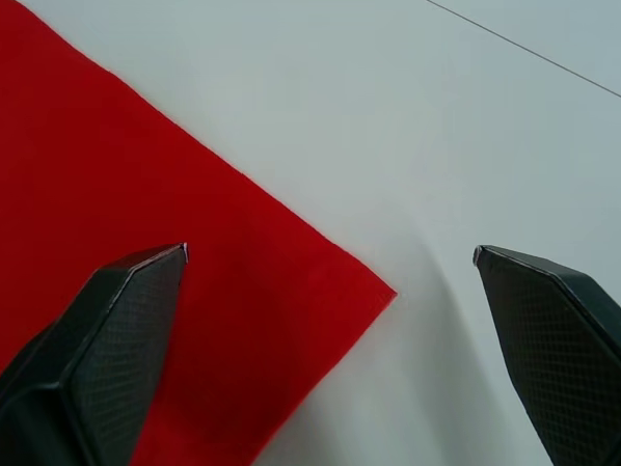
The point at (349, 175) lies at roughly 0.135 m from the camera.
Along the camera's viewing axis, the point at (113, 70) is 0.154 m out.
The point at (296, 174) has a depth from the camera of 0.134 m.
Out of the point at (448, 439) and the point at (540, 67), closest to the camera is the point at (448, 439).
From the point at (448, 439) to the point at (398, 311) it is 0.033 m.
When the point at (163, 131) and the point at (398, 311) are compared by distance to the camera, the closer is the point at (398, 311).
